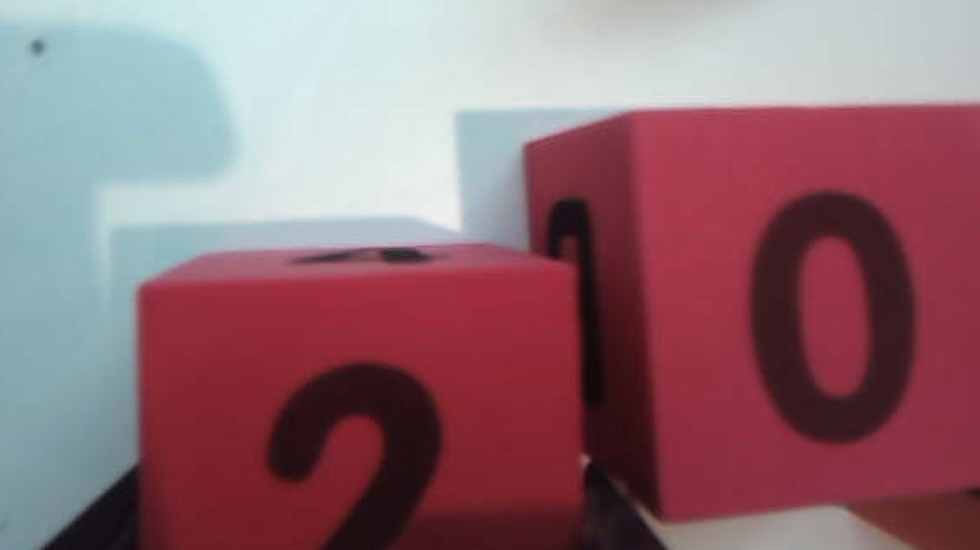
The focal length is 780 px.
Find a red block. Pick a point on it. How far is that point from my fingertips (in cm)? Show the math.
Where the fingertips would meet: pixel (368, 491), depth ≈ 9.5 cm
Red block: pixel (779, 270), depth ≈ 9.9 cm
Ahead = object depth - fingertip depth = 9.9 - 9.5 = 0.4 cm
Right of the fingertips ≈ 5.1 cm
Down from the fingertips ≈ -2.6 cm
Total distance = sqrt(ahead^2 + right^2 + down^2) = sqrt(0.4^2 + 5.1^2 + (-2.6)^2) = 5.7 cm
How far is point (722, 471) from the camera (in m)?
0.097
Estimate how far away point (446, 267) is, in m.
0.094
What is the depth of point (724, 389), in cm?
9.7
